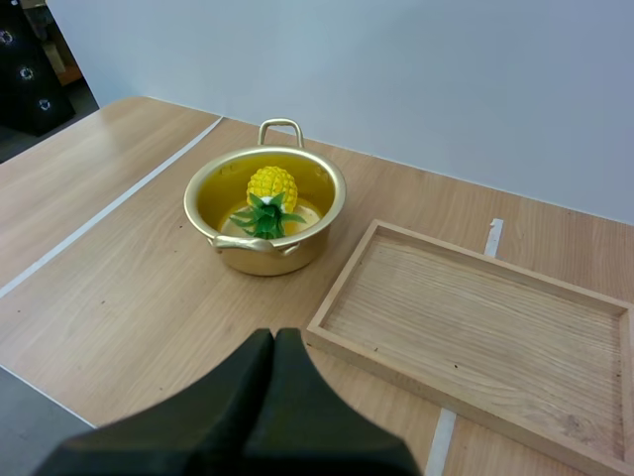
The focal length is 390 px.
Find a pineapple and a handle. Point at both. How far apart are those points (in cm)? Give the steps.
Pineapple: pixel (271, 188), depth ≈ 42.5 cm
Handle: pixel (280, 121), depth ≈ 45.6 cm
Offset across the image ≈ 8.5 cm
Depth offset = 45.6 − 42.5 = 3.1 cm
Distance = √(offset across the image² + depth offset²) = √(8.5² + 3.1²) = 9.0 cm
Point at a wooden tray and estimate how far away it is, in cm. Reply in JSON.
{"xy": [522, 351], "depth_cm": 33.7}
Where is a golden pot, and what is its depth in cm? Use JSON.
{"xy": [214, 193], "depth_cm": 43.4}
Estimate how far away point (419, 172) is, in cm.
53.2
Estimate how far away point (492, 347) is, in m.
0.34
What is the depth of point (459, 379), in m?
0.32
